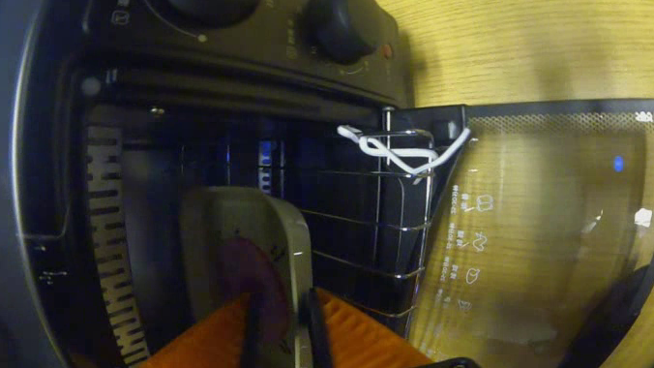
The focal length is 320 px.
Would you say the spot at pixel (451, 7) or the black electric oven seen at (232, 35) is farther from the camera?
the spot at pixel (451, 7)

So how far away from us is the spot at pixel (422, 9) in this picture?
15.9 cm

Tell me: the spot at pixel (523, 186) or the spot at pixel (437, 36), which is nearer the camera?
the spot at pixel (523, 186)

